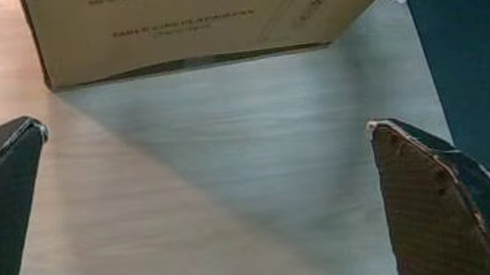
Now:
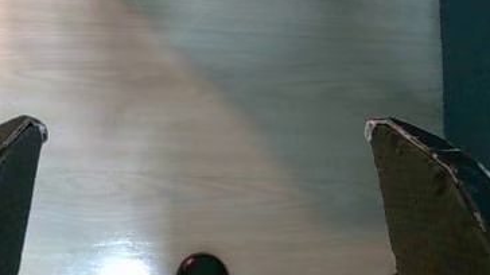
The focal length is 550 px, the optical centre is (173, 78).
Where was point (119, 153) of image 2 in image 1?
out of view
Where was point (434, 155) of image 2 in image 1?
on the gripper
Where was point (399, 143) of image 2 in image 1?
on the gripper
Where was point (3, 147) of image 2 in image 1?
on the gripper
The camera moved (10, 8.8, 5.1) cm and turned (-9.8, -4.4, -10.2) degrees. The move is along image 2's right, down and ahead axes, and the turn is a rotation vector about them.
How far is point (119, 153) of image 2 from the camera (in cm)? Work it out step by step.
Match in image 1: out of view, so can't triangulate
Depth by eye ≈ 65.5 cm
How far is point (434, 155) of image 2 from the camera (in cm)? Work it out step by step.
Match in image 1: it moves with the camera, so can't triangulate
Depth by eye ≈ 8.6 cm
